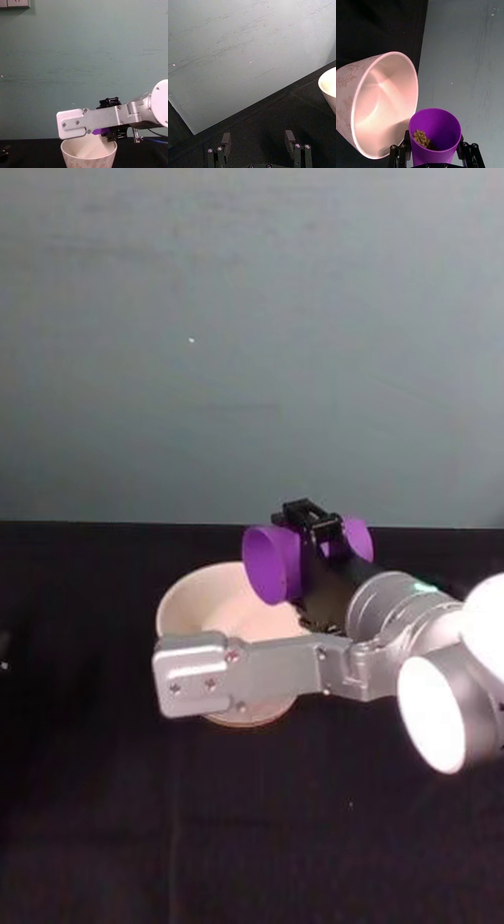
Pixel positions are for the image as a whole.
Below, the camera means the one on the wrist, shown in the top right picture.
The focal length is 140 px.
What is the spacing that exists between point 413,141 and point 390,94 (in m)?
0.129

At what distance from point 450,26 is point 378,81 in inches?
19.77

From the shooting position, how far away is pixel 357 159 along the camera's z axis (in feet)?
0.843

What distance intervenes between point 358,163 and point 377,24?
0.264m

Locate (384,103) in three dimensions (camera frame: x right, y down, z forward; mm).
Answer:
(-61, 34, 240)

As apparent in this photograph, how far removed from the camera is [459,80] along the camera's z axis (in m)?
0.589

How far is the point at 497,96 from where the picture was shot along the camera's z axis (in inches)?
19.24

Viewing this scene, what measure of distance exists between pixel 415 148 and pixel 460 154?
1.71 inches

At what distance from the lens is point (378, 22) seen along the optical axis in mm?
261

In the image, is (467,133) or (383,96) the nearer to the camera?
(383,96)

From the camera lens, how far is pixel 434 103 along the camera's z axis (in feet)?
2.183

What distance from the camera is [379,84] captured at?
0.241 meters

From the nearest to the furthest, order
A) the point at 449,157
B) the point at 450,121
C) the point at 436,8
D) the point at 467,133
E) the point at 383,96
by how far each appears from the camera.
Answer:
the point at 449,157
the point at 450,121
the point at 383,96
the point at 467,133
the point at 436,8

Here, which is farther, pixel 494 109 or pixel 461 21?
pixel 461 21

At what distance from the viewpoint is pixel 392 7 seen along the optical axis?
0.288 m

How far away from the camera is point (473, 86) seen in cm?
54.8

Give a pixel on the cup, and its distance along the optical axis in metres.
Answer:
(434, 131), 0.160 metres

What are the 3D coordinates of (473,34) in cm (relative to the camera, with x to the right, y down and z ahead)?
(21.7, -20.0, 55.0)

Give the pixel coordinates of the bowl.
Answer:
(340,91)
